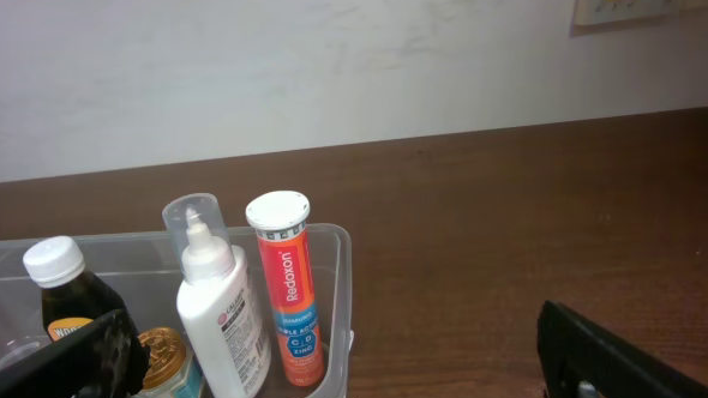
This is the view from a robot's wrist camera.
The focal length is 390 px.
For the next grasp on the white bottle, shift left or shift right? left
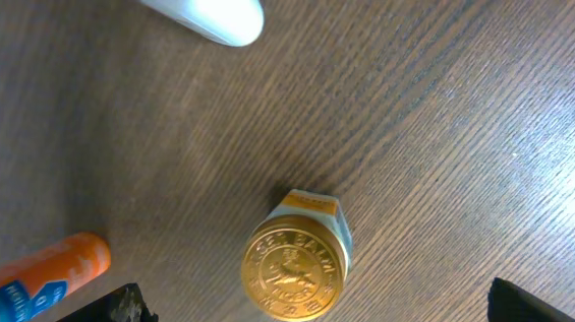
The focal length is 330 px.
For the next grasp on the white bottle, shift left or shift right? left
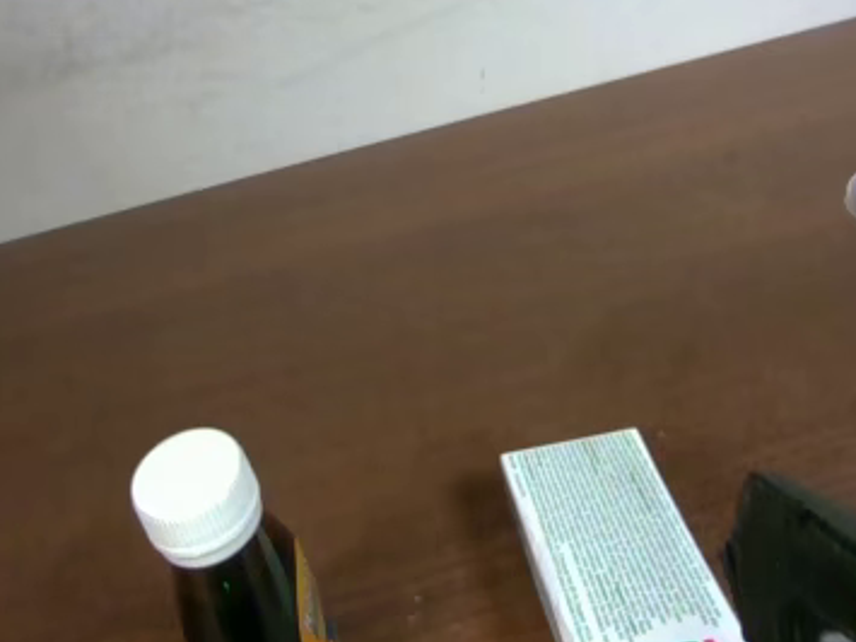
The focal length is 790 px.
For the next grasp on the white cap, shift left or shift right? left
